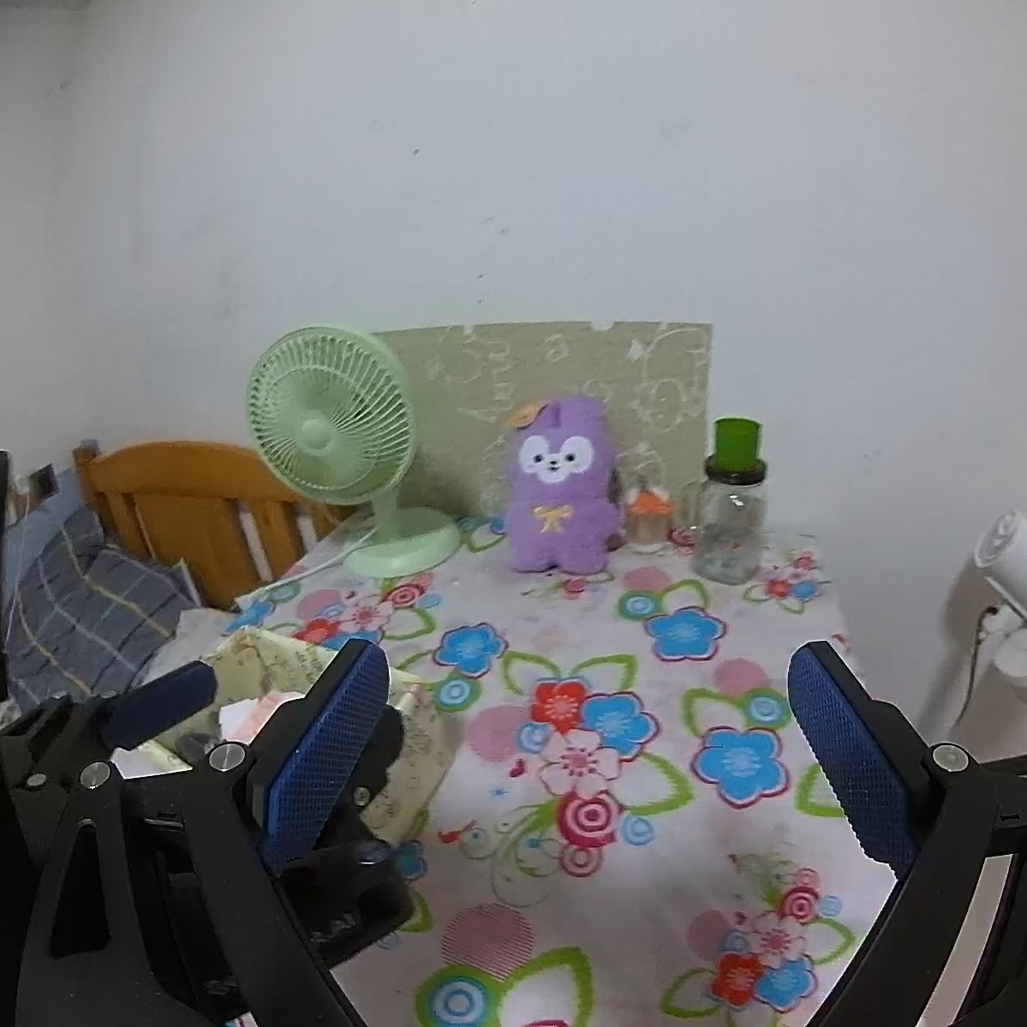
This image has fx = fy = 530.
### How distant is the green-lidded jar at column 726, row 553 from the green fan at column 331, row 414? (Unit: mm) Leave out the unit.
460

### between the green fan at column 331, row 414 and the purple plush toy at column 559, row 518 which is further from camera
purple plush toy

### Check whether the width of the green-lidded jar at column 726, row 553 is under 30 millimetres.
No.

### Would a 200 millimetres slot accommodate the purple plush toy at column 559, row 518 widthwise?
Yes.

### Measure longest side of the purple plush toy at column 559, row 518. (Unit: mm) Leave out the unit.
220

